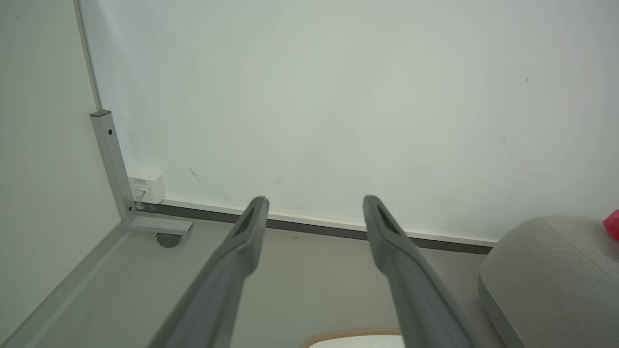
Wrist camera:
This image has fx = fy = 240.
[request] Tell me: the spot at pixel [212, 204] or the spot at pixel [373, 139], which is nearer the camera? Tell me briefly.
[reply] Should be the spot at pixel [373, 139].
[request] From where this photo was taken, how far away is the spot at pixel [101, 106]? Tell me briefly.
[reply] The depth is 52.0cm.
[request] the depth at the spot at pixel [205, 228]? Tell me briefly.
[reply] Roughly 77.1cm.
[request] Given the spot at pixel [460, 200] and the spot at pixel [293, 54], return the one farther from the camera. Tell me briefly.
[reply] Looks like the spot at pixel [460, 200].
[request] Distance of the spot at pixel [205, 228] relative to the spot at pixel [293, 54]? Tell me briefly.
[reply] Best guess: 58.9cm.
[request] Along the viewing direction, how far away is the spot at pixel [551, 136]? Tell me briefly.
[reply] It's roughly 64.1cm from the lens.
